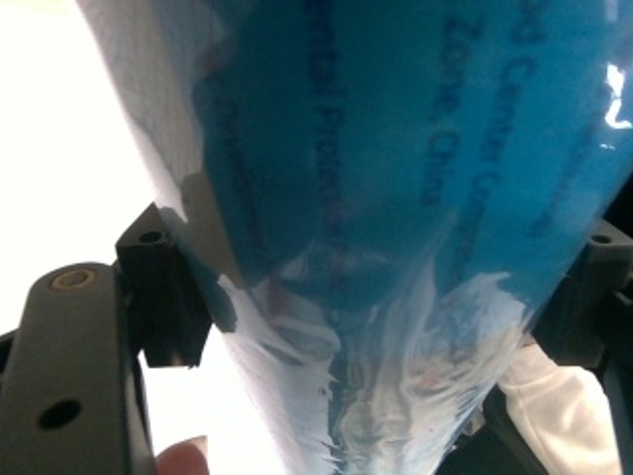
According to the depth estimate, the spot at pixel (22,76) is 32.8 centimeters from the camera.
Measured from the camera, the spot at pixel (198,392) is 29.6 centimeters away.
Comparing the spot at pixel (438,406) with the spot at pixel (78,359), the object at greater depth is the spot at pixel (438,406).
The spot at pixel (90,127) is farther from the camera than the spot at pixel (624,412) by 27.6 centimeters.
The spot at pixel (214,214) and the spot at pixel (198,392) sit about 27.1 centimeters from each other.
